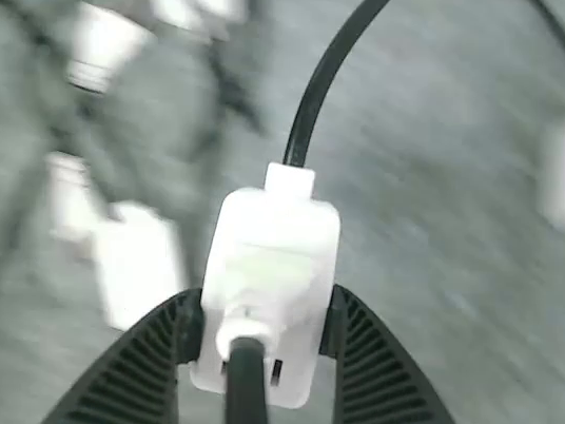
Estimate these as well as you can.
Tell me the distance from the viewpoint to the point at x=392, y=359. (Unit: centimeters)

10.0 centimeters.

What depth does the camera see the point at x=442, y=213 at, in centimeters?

24.5 centimeters.

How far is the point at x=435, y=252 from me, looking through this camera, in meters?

0.246 meters.

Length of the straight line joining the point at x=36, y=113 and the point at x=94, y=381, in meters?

0.173 meters.

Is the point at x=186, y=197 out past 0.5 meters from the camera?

Nope.

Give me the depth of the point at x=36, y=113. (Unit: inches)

8.7 inches.

